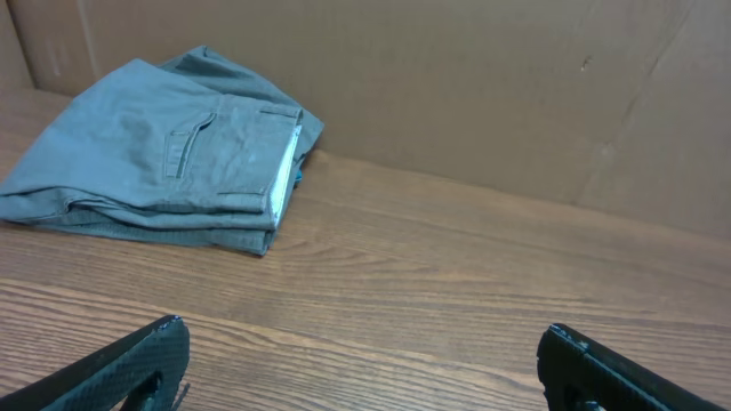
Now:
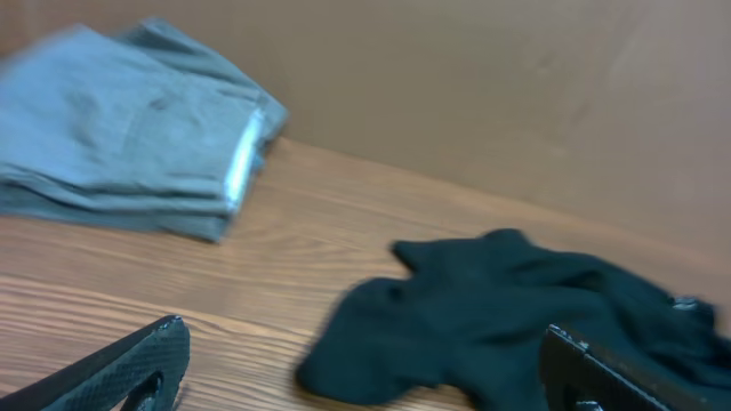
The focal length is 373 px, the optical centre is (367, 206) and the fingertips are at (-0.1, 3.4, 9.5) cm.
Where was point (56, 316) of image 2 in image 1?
[122, 329]
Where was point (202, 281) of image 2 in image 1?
[250, 293]
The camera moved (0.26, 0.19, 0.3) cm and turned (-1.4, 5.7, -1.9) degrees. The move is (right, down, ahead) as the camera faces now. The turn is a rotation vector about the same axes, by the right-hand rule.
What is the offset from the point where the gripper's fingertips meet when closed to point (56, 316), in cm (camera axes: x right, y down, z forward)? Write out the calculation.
Match in image 1: (122, 329)
Lens distortion: small
Corrected for the turn = (122, 329) rotated by (1.4, -5.7, 1.9) degrees = (63, 318)
Shift in x = 63 − 56 = 7 px, too small to triangulate
Depth ≈ 24.6 cm
Right of the camera ≈ -20.8 cm
Down from the camera ≈ 7.4 cm
Offset = (right, down, depth) − fingertips = (-20.8, 7.4, 24.6) − (-0.1, 3.4, 9.5) = (-20.7, 4.0, 15.1) cm
Would the fingertips close on that exact spot? no
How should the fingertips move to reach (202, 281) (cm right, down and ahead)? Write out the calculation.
Match in image 1: (250, 293)
Lens distortion: small
Corrected for the turn = (250, 293) rotated by (1.4, -5.7, 1.9) degrees = (206, 282)
Shift in x = 206 − 202 = 4 px, too small to triangulate
Depth ≈ 30.8 cm
Right of the camera = (x − centre x) × depth ÷ focal length = (202 − 367) × 30.8 ÷ 373 = -13.6 cm
Down from the camera = (y − centre y) × depth ÷ focal length = (281 − 206) × 30.8 ÷ 373 = 6.2 cm
Offset = (right, down, depth) − fingertips = (-13.6, 6.2, 30.8) − (-0.1, 3.4, 9.5) = (-13.5, 2.8, 21.3) cm
Would the fingertips close on that exact spot? no
